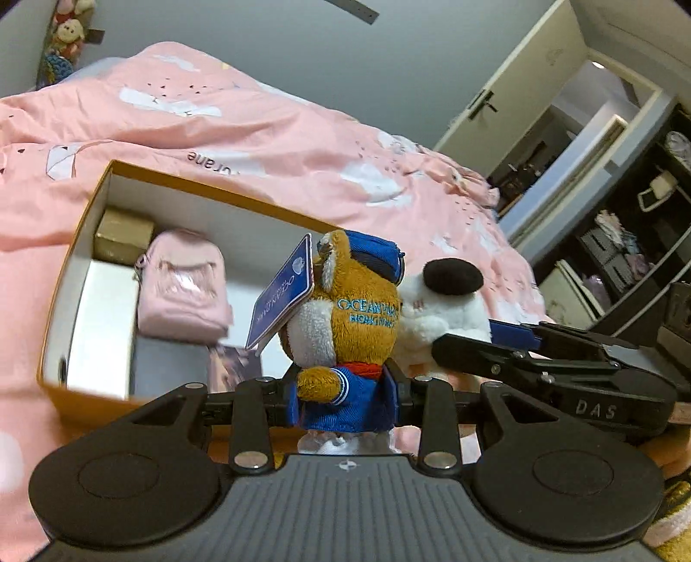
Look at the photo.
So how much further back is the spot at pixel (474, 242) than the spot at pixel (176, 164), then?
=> 49.6 cm
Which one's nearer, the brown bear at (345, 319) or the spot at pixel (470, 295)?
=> the brown bear at (345, 319)
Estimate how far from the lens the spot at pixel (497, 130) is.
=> 196.0 cm
